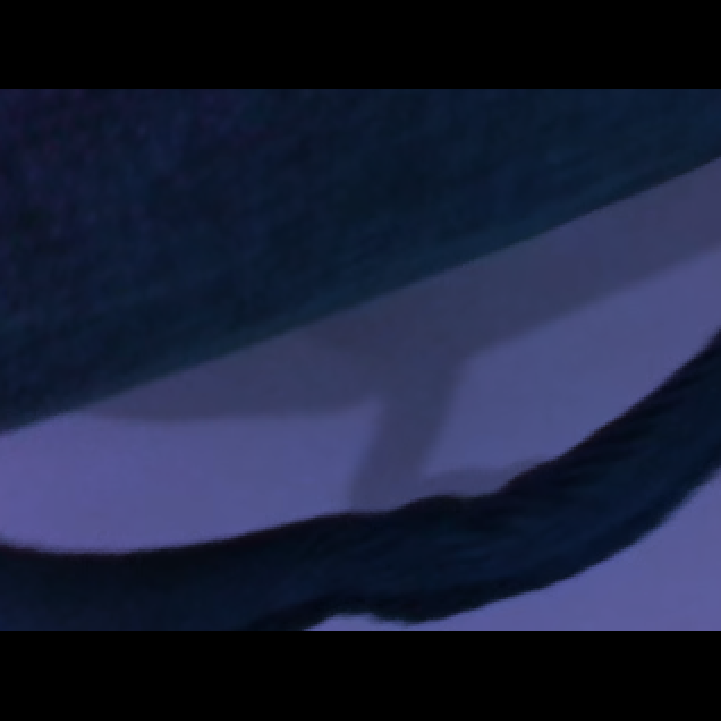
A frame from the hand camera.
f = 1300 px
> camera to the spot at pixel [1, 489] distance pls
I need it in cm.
Depth: 21.4 centimeters.
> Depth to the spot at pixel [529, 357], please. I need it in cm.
Roughly 21.1 centimeters from the viewpoint.
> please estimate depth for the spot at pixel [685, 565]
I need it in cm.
Depth: 19.9 centimeters.
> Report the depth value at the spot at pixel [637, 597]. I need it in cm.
Somewhere near 19.9 centimeters.
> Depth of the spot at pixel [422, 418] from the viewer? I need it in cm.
That's 21.0 centimeters.
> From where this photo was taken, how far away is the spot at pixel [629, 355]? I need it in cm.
20.9 centimeters, roughly.
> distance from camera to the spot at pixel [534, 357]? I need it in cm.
Approximately 21.1 centimeters.
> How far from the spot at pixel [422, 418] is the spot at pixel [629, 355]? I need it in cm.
About 3.5 centimeters.
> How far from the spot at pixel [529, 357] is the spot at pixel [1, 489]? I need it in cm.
Roughly 8.6 centimeters.
